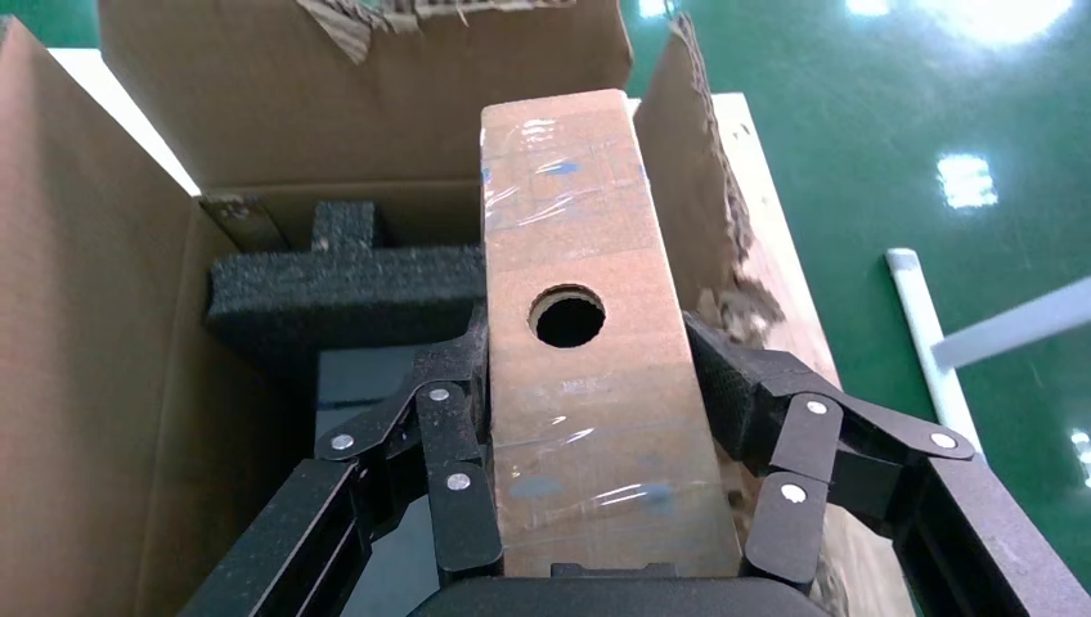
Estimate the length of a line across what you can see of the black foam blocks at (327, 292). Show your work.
Actual span ≈ 17.2 cm
Endpoints: (215, 334), (455, 245)
Span in pixels = √((455 − 215)² + (334 − 245)²) = 256 px
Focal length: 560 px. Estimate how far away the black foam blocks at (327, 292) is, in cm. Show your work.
Depth = focal length × actual span ÷ span in pixels = 560 × 17.2 ÷ 256 = 37.6 cm
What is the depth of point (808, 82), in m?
1.455
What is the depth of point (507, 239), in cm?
15.5
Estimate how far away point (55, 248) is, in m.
0.245
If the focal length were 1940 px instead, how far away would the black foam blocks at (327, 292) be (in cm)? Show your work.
Depth = focal length × actual span ÷ span in pixels = 1940 × 17.2 ÷ 256 = 130.3 cm
